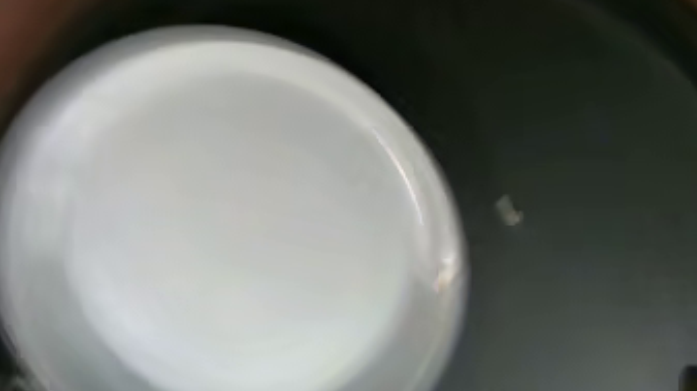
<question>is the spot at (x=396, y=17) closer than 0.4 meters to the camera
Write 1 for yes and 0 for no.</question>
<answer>1</answer>
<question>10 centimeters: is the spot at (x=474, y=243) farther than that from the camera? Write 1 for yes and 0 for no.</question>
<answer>1</answer>
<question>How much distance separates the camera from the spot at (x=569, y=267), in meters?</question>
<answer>0.281 meters</answer>
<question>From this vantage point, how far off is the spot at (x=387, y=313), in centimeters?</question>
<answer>28.4 centimeters</answer>
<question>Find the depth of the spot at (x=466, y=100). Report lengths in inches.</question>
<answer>10.5 inches</answer>
